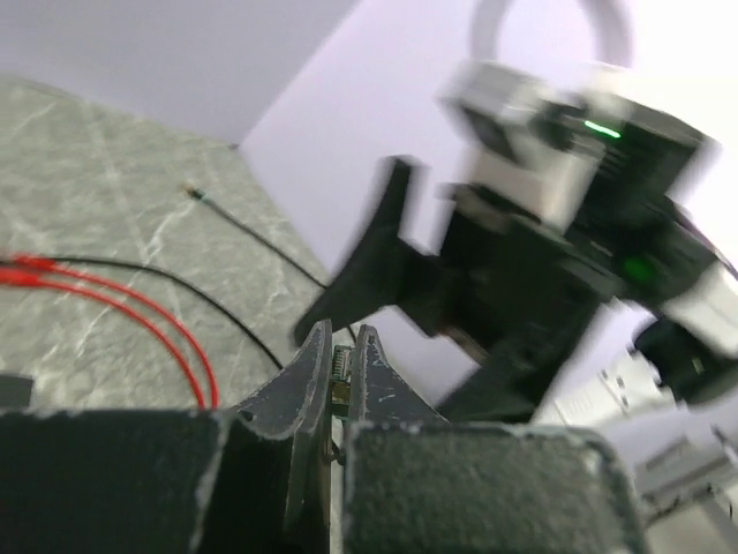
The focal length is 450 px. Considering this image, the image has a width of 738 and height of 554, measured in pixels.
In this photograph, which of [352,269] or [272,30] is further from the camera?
[272,30]

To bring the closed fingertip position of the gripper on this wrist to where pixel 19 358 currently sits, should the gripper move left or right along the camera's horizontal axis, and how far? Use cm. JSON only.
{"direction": "left", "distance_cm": 26.9}

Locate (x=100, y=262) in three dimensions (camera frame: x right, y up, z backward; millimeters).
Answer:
(-284, 19, -477)

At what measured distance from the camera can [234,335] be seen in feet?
1.843

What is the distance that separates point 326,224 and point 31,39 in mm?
537

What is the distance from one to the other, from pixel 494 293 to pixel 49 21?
652 millimetres

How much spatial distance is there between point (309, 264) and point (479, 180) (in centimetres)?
63.9

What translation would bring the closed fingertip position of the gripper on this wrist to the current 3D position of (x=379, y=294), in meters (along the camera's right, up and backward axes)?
(0.014, 0.008, -0.135)

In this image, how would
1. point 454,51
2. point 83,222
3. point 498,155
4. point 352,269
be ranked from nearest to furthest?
point 498,155, point 352,269, point 83,222, point 454,51

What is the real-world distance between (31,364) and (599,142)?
1.414 feet

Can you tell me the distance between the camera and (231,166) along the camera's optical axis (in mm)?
885

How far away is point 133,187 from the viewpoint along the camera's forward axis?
0.607m

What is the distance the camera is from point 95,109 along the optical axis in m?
0.665

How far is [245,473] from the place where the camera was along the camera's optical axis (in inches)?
1.66

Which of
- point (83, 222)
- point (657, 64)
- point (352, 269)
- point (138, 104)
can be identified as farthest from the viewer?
point (138, 104)

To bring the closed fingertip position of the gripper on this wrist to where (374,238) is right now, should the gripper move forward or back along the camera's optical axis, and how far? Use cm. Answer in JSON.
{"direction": "forward", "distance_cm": 10.8}

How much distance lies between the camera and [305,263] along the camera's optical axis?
2.794 feet

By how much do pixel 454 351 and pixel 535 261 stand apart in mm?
673

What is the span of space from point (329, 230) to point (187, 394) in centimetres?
53.9

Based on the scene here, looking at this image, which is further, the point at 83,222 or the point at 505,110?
the point at 83,222

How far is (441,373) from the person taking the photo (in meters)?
0.875

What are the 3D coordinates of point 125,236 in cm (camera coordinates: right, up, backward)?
(-28.8, 5.2, -53.3)

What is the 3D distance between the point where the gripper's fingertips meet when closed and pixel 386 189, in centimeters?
12.4

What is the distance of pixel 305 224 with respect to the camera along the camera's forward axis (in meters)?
0.953

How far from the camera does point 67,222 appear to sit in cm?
48.0

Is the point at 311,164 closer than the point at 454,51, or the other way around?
the point at 454,51

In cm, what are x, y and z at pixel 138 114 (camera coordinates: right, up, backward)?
(-38.3, 27.7, -74.9)
